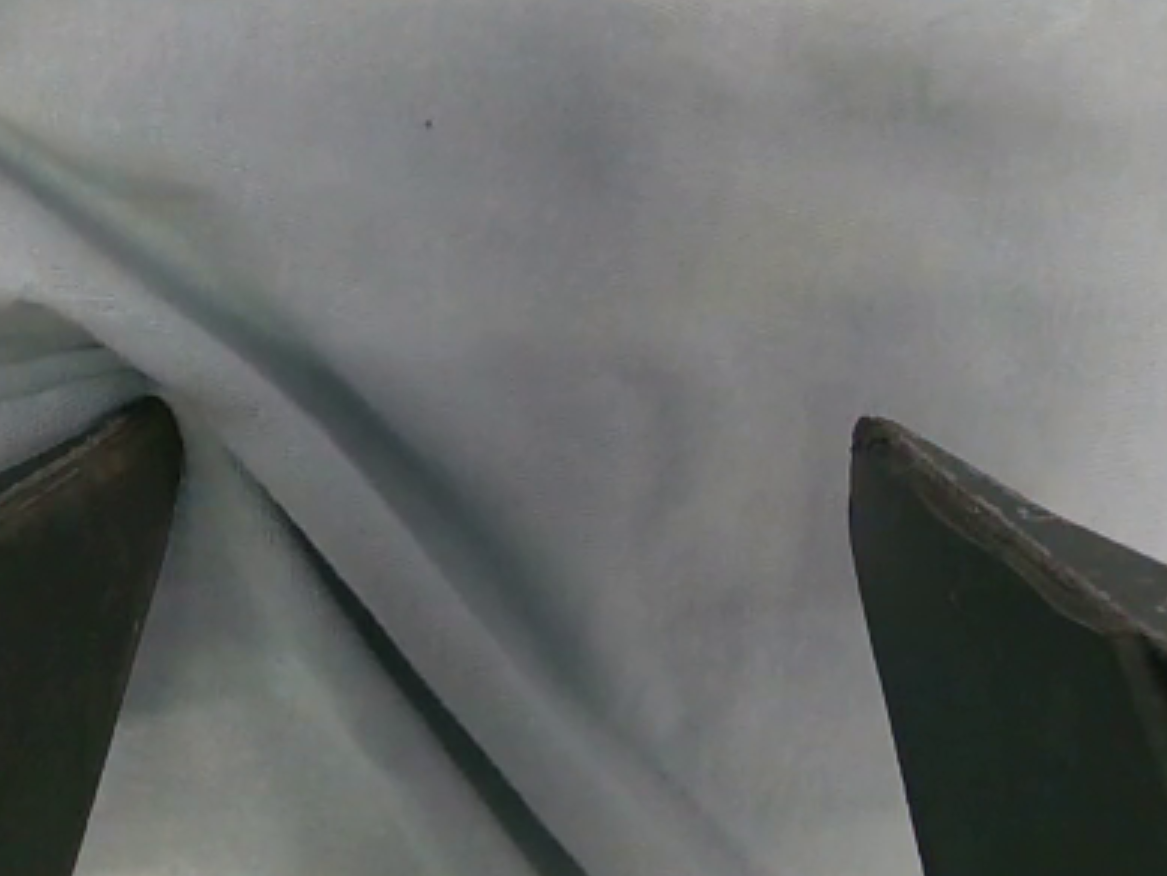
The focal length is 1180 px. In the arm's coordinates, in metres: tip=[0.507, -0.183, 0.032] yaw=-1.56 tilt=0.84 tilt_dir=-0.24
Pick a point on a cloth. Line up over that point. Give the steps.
Cloth: at (547, 43)
Spot straight below the gripper: (485, 419)
Error right in the image ~ 0.008 m
Error up in the image ~ 0.052 m
Image right, in the arm's axes = (cos(yaw), sin(yaw)) = (cos(-1.56), sin(-1.56)) = (0.011, -1.000)
Image up, in the arm's axes = (-sin(yaw), cos(yaw)) = (1.000, 0.011)
Move = error right * image right + error up * image up = 0.008 * (0.011, -1.000) + 0.052 * (1.000, 0.011) = (0.052, -0.007) m
Target = tip + move = (0.507, -0.183) + (0.052, -0.007) = (0.559, -0.190) m
Length of the move = sqrt(0.052**2 + (-0.007)**2) = 0.052 m
Lined up already (within 0.02 m)? 0.052 >= 0.02, so no
